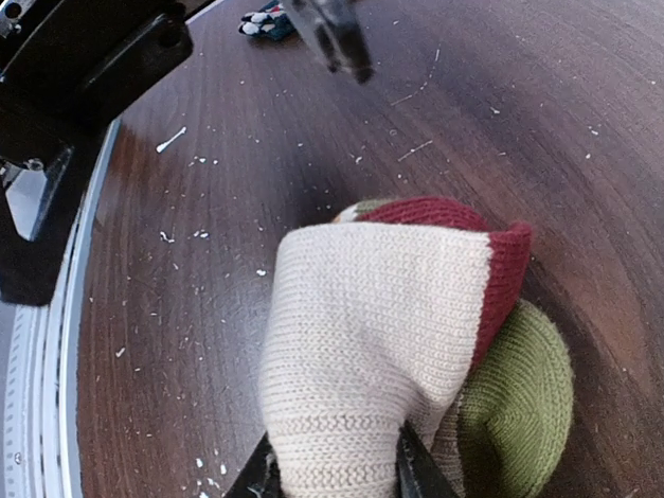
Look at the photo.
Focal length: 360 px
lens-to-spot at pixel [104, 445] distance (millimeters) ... 149
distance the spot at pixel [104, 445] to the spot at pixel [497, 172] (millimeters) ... 238
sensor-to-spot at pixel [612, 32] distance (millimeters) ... 139
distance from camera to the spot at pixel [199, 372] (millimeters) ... 147
